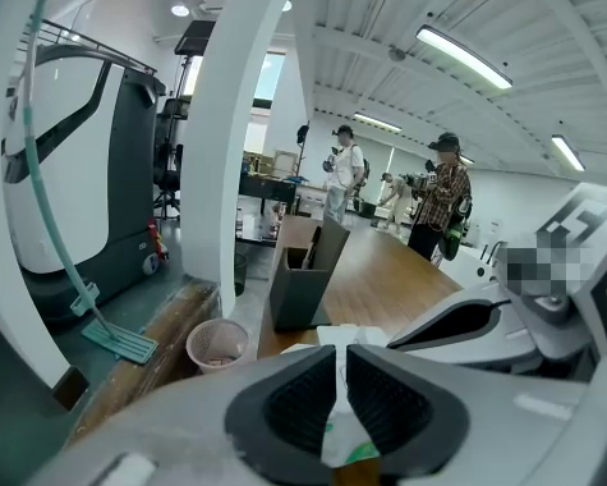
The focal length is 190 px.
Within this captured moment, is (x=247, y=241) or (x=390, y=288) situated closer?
(x=390, y=288)

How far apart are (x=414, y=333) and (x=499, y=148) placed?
17.286 ft

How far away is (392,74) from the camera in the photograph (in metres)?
2.23

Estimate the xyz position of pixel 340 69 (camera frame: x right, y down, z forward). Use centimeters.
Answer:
(52.1, -294.4, 258.7)

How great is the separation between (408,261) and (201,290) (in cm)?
99.5

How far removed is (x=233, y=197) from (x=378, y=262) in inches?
32.58

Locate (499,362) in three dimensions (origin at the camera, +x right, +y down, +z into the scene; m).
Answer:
(0.107, 0.069, 0.064)

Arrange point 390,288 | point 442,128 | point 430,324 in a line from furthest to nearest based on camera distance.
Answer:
1. point 442,128
2. point 390,288
3. point 430,324

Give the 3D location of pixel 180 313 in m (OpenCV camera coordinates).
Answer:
(-0.556, 0.311, 0.783)

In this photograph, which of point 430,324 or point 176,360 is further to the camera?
point 176,360

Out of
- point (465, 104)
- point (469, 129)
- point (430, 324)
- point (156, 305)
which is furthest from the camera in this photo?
point (469, 129)

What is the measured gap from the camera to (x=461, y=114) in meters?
2.36

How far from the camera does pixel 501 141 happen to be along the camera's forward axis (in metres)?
2.37

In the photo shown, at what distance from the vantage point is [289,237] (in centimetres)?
65.6

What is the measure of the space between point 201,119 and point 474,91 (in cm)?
337.7

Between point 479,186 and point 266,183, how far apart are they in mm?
5612

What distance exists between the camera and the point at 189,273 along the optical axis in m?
1.04

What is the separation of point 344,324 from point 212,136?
928 millimetres

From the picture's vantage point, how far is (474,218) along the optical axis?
3923mm

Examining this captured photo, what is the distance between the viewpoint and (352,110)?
3.97 metres

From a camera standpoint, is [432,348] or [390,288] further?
[390,288]

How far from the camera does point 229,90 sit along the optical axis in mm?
720

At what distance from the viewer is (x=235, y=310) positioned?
130.6cm
